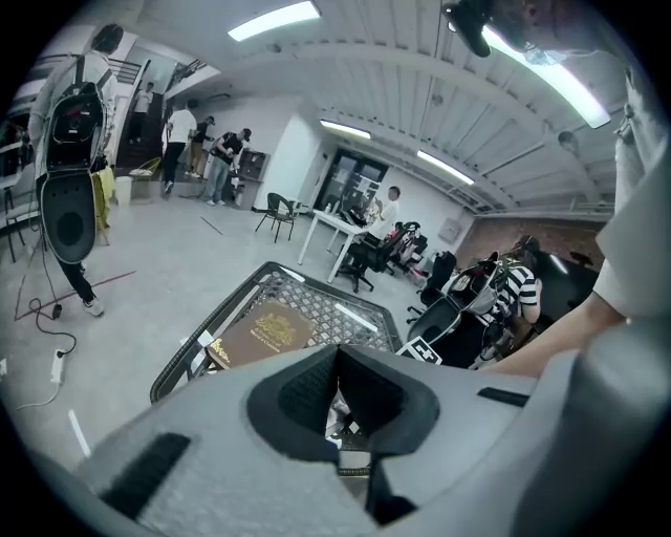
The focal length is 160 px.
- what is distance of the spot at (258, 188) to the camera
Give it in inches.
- around 124.8 in
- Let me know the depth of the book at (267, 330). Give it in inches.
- around 12.8 in
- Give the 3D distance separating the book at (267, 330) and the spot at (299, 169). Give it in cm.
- around 447.1 cm
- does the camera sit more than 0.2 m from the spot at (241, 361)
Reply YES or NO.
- YES
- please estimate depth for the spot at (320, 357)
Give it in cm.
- around 8.7 cm
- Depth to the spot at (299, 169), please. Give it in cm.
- around 376.9 cm
